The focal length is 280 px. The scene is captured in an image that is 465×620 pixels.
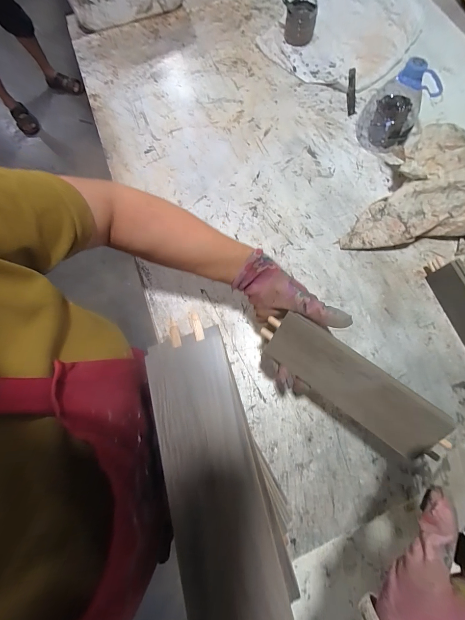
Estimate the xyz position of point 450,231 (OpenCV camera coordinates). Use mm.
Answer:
(357, -130, 424)

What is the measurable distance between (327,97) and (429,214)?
34.6 cm

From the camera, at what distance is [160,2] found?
0.667 meters

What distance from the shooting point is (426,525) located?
22.0 cm

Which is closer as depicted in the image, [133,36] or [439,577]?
[439,577]

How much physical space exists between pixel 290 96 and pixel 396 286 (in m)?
0.460

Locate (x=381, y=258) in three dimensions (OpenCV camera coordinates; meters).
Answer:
(0.256, -0.092, 0.454)

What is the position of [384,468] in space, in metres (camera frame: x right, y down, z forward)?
(0.209, 0.210, 0.392)

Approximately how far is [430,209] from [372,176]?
5.25 inches

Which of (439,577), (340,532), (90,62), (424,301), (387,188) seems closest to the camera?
(439,577)

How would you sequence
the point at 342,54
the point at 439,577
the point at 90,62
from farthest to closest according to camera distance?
1. the point at 90,62
2. the point at 342,54
3. the point at 439,577

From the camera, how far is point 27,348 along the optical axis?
0.205 metres

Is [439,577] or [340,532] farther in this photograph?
[340,532]

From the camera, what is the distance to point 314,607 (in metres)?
0.379

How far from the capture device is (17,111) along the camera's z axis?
6.664ft

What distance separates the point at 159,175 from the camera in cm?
53.6

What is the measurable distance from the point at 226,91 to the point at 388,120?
34.9 centimetres

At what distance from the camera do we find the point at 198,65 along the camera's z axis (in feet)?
2.004

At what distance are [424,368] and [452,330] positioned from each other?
7.7 cm

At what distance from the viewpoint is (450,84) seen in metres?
0.509

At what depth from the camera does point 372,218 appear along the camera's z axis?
0.439m

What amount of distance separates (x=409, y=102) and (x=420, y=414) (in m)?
0.507
